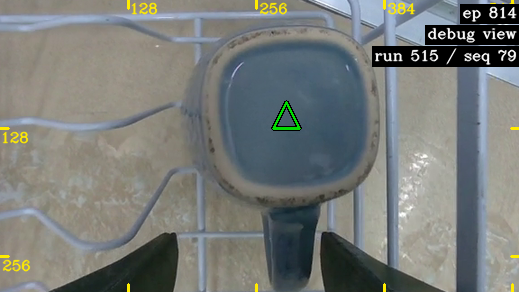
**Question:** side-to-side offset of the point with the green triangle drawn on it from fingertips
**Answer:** right: 1.1 centimetres

